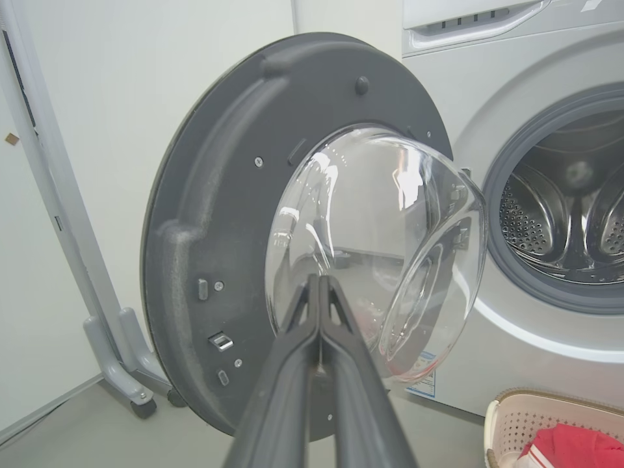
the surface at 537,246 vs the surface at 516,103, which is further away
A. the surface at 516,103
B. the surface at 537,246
B.
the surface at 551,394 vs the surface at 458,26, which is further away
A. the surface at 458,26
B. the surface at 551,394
B.
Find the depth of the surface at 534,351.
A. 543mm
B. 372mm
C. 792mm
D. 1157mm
A.
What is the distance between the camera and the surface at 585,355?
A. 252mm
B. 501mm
B.
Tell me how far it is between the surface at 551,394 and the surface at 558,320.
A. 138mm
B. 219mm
A.
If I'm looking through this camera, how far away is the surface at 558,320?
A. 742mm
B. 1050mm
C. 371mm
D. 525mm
D.
